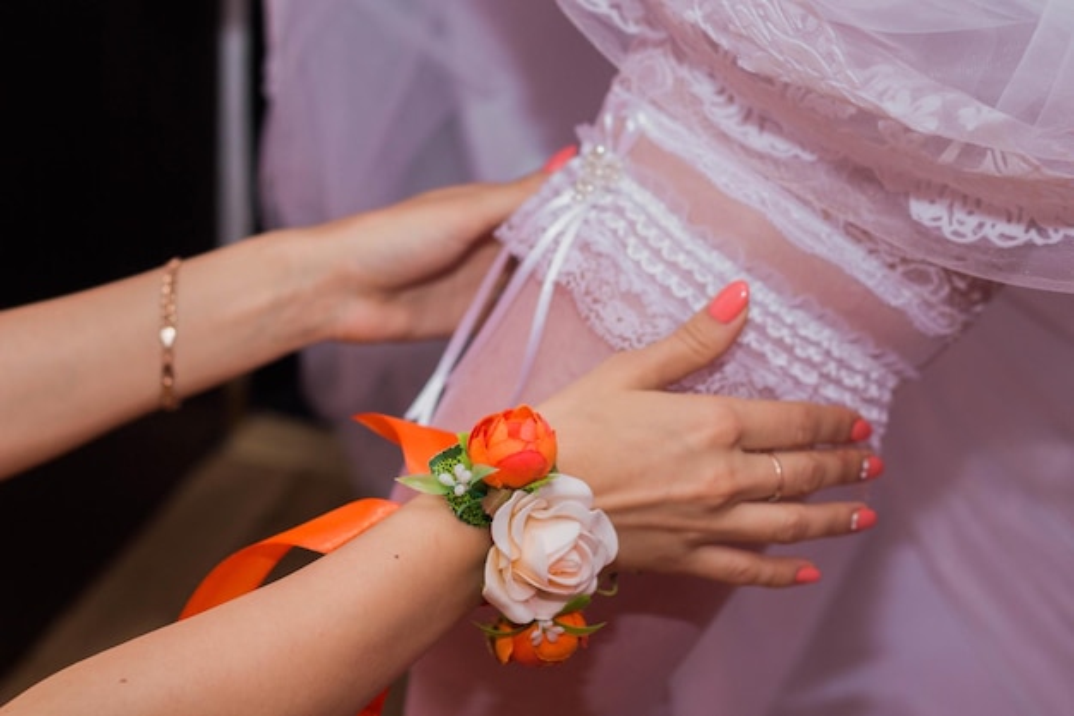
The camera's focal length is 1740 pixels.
Hey, which is nearer the camera, the white fabric rose or the point at (x=146, y=359)? white fabric rose
Estimate the distance that separates the small orange flower bud at (x=539, y=641) and the white fabric rose at (x=548, y=550). Answer in mm. 59
Let me know the depth of the point at (x=127, y=370). Answer in mm. 941
Estimate the distance between the camera and the small orange flower bud at (x=539, y=641). Answer in mm. 777
